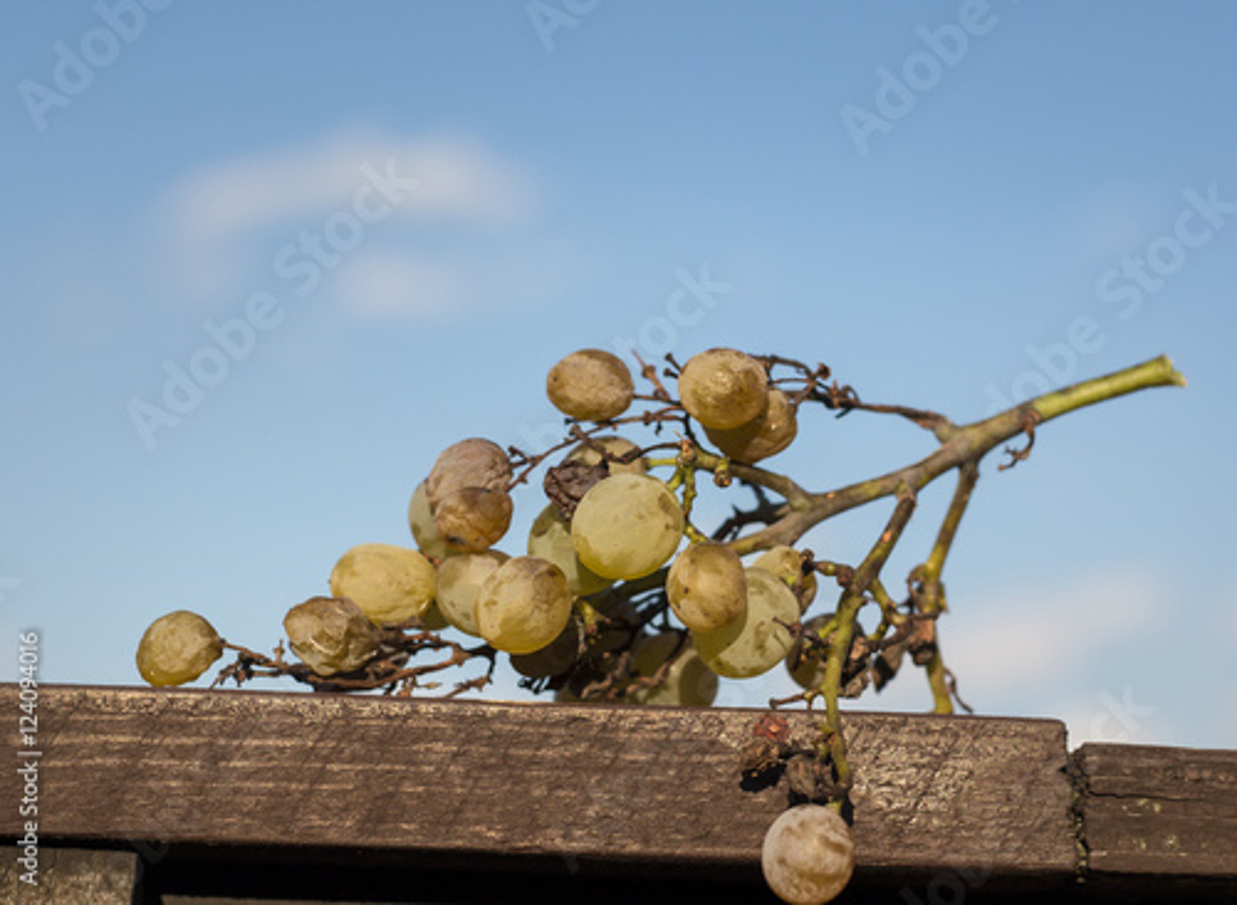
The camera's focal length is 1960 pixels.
From the grape at pixel x=627, y=527, how far is point x=738, y=626? Report lengths in inches.
They're about 0.9 in apart.
Tell me the distance between the camera and the grape at pixel x=627, y=527. Report lengths in inches.
It's roughly 11.9 in from the lens.
If I'm looking through this camera, how far away is point x=644, y=755? Report lengths in inches.
It's about 10.7 in away.
Give the 3D distance separating point x=142, y=703 and point x=644, y=755. Report lengths in inches.
Roughly 2.8 in in a straight line.
I'm checking: point x=738, y=626 further than 6 in from the camera? True or false?
True.
